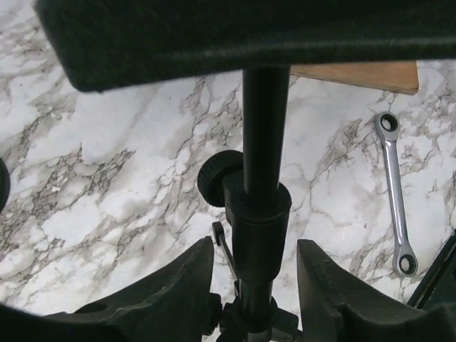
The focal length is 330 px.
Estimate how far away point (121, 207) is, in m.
0.37
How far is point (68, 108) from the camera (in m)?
0.37
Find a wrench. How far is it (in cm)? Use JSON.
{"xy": [385, 124], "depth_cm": 47.8}
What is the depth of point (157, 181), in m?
0.38
